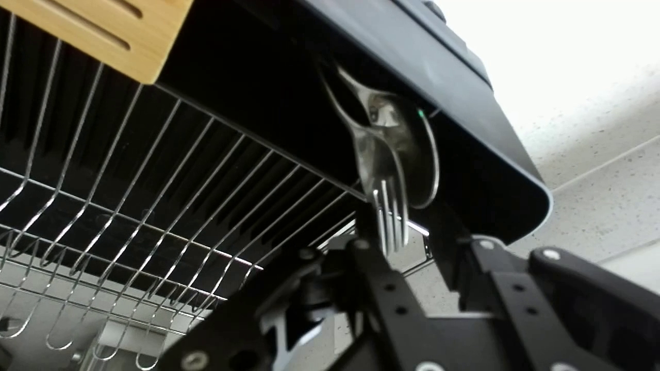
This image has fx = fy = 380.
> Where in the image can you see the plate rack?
(170, 205)
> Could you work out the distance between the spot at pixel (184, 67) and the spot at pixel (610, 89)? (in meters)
0.388 m
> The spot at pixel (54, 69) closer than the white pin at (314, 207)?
not in frame
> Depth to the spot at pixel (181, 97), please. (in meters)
0.149 m
